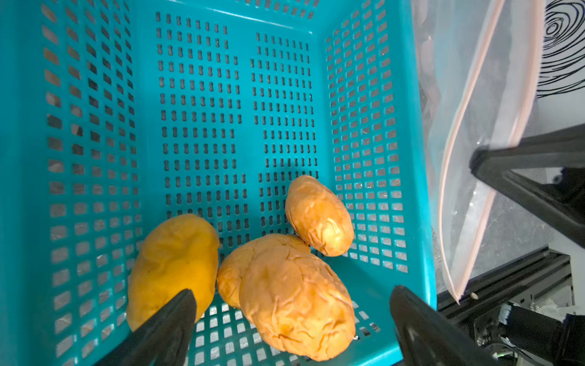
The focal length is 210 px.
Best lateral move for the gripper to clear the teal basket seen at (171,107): right.
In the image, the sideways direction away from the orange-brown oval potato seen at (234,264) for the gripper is right.
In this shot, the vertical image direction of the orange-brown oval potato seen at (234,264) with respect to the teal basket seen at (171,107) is down.
